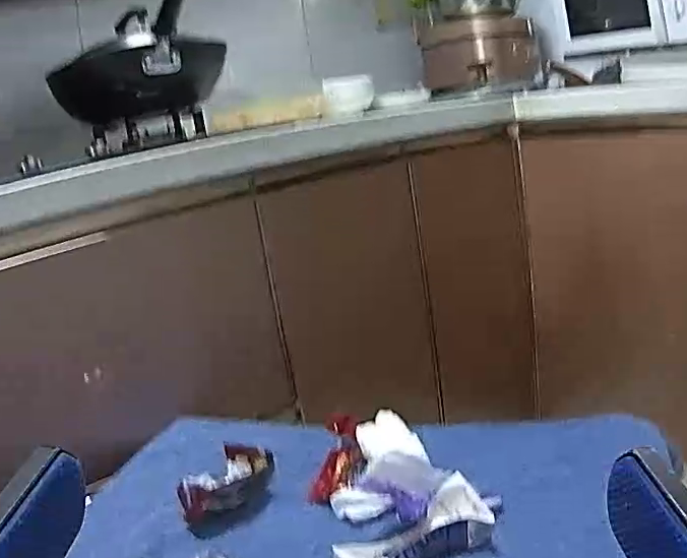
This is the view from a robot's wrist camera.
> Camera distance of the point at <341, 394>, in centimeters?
Roughly 95.7 centimeters from the viewpoint.
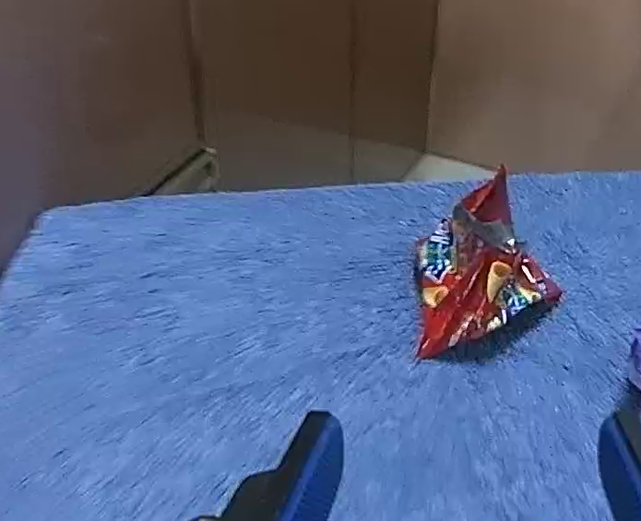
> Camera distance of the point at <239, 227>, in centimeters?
Roughly 34.7 centimeters from the viewpoint.
